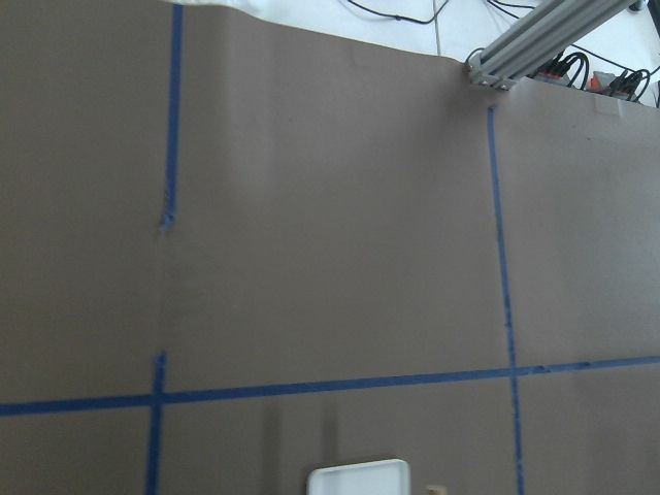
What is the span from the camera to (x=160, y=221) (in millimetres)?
447

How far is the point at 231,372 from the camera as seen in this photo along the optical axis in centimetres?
44.7

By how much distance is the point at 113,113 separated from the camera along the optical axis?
1.471 feet

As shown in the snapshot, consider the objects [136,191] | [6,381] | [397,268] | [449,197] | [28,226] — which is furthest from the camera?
[449,197]

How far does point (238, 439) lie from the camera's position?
0.439 metres

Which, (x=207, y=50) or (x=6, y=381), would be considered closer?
(x=6, y=381)

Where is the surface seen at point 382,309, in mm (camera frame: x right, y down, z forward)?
(56, 65, 522)

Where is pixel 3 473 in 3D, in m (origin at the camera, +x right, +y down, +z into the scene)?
(-0.252, 0.172, 0.366)

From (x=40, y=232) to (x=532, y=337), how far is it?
1.799 ft

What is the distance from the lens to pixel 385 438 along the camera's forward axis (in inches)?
19.55

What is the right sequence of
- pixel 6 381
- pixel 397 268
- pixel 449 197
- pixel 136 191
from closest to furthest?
pixel 6 381, pixel 136 191, pixel 397 268, pixel 449 197

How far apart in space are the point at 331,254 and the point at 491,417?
26.7cm

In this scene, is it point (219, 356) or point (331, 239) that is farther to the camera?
point (331, 239)

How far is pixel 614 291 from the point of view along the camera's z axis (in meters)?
0.673

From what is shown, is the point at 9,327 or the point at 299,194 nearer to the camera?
the point at 9,327

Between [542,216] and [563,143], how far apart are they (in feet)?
0.412

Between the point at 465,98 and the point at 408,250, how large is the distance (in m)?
0.231

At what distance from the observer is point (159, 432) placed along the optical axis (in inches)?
16.31

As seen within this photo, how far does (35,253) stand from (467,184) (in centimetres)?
47.3

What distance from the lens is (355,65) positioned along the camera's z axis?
0.568 m

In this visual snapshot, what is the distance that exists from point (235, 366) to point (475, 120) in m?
0.434

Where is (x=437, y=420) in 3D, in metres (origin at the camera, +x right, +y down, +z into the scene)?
(0.117, 0.186, 0.524)

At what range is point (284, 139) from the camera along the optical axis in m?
0.513
